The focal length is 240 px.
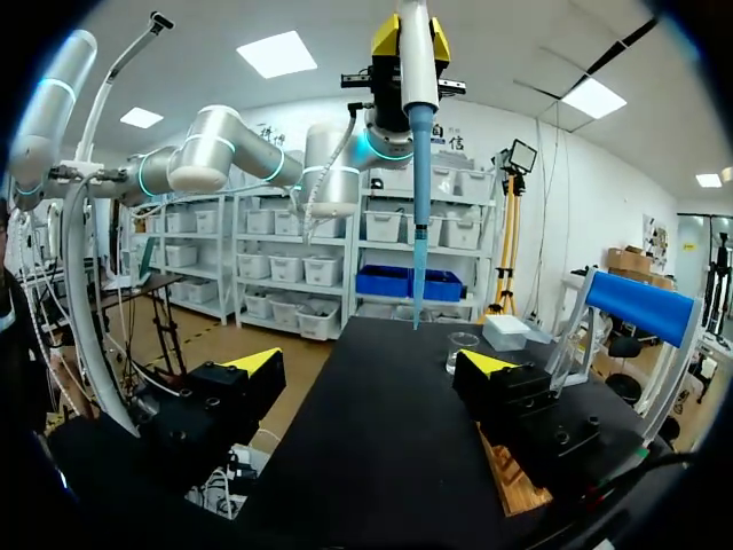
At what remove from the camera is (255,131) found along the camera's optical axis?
2416 millimetres

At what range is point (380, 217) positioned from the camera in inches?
71.32

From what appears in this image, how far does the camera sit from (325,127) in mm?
350

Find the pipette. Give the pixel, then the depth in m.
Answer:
(418, 69), 0.118 m

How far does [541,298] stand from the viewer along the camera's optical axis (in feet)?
7.636

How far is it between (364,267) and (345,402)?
2002 mm

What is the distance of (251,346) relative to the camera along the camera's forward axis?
186.9 cm

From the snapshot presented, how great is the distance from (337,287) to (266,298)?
29.80 inches

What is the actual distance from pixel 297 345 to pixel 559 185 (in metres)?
3.363

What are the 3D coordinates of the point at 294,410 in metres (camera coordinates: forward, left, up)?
(1.213, 0.458, -0.855)

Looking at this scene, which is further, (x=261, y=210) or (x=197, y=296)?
(x=197, y=296)

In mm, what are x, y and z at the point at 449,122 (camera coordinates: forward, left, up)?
(2166, -840, 1570)

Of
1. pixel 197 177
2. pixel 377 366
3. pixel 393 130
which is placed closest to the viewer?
pixel 393 130

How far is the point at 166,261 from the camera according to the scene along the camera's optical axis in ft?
7.623

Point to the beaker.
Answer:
[451,362]

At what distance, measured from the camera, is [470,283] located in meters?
2.376

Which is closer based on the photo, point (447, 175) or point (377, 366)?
point (377, 366)

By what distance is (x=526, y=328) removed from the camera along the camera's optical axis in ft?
1.876

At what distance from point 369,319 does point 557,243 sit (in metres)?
2.651
